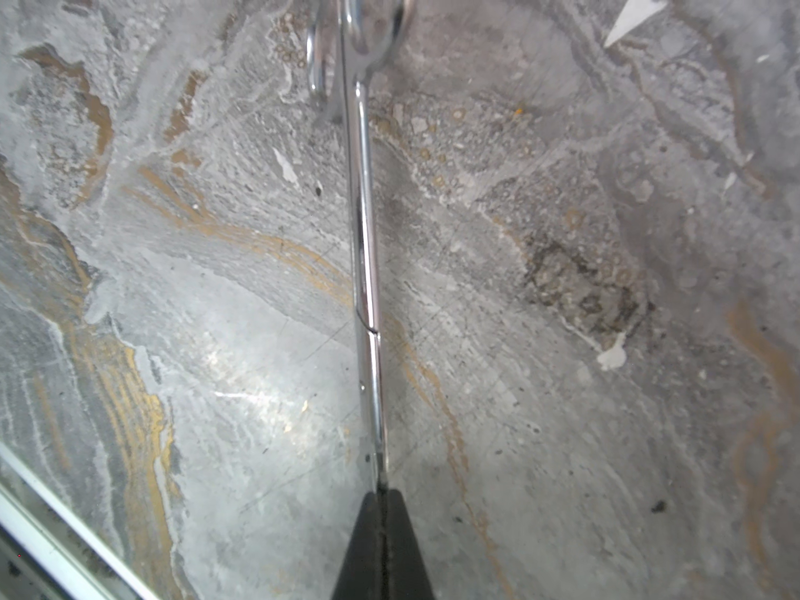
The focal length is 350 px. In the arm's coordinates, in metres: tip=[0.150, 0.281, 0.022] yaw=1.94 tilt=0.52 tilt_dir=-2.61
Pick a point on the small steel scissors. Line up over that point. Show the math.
Small steel scissors: pixel (364, 245)
Going straight down, the gripper lands at: (380, 490)
Offset right in the image ≈ -0.004 m
Offset up in the image ≈ 0.069 m
Image right, in the arm's axes = (cos(yaw), sin(yaw)) = (cos(1.94), sin(1.94)) = (-0.361, 0.933)
Image up, in the arm's axes = (-sin(yaw), cos(yaw)) = (-0.933, -0.361)
Move = offset right × image right + offset up × image up = -0.004 × (-0.361, 0.933) + 0.069 × (-0.933, -0.361) = (-0.063, -0.029) m
Goal = tip + move = (0.150, 0.281) + (-0.063, -0.029) = (0.087, 0.252) m
Distance to move = √((-0.063)² + (-0.029)²) = 0.069 m
Lined up to begin with (within 0.02 m)? 0.069 ≥ 0.02, so no
